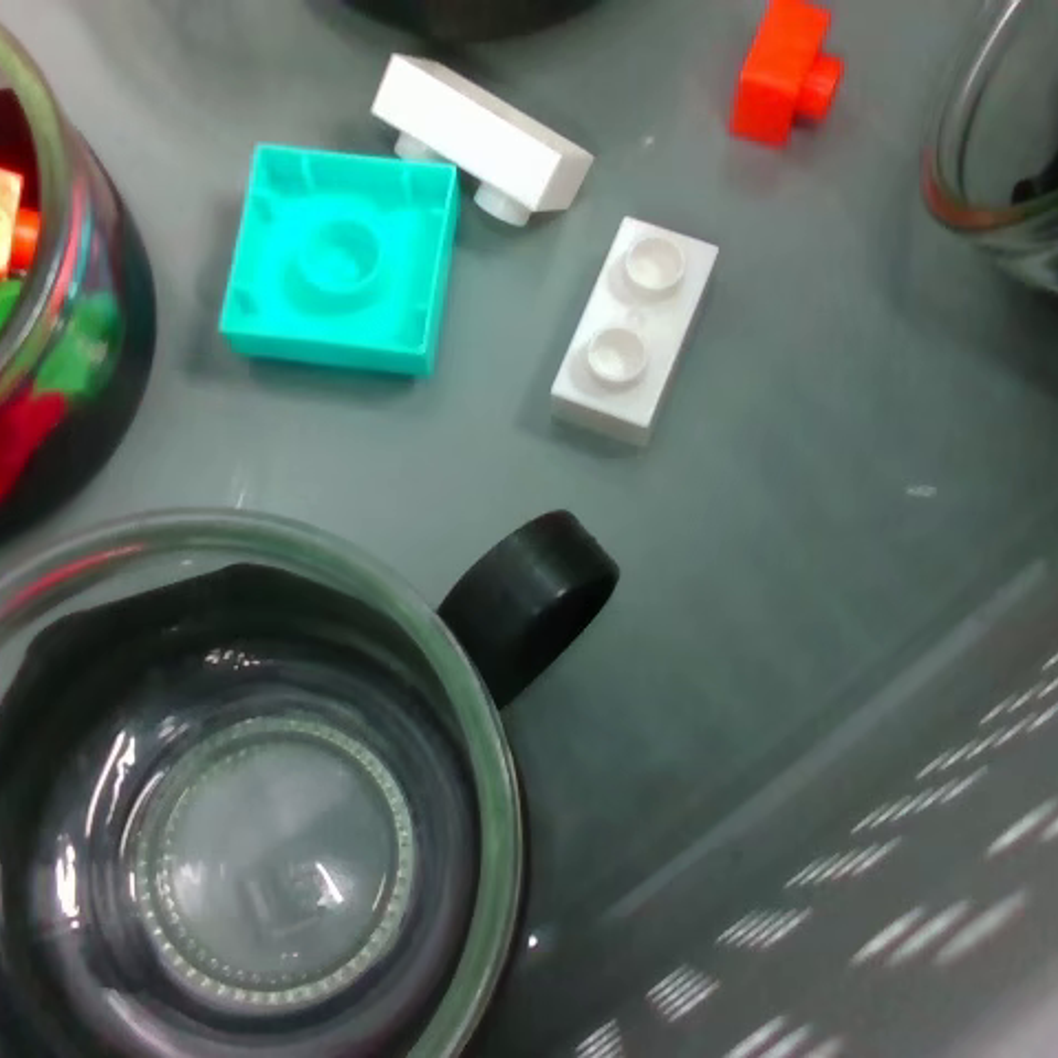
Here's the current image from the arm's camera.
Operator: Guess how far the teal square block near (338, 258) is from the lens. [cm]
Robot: 20.7 cm
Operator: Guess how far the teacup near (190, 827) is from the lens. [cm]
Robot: 18.8 cm
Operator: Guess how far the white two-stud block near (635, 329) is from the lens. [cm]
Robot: 19.9 cm
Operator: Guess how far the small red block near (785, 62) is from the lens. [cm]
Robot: 20.5 cm
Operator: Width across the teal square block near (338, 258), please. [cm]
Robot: 3.3 cm
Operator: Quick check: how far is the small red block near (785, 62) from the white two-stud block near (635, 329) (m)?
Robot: 0.047 m
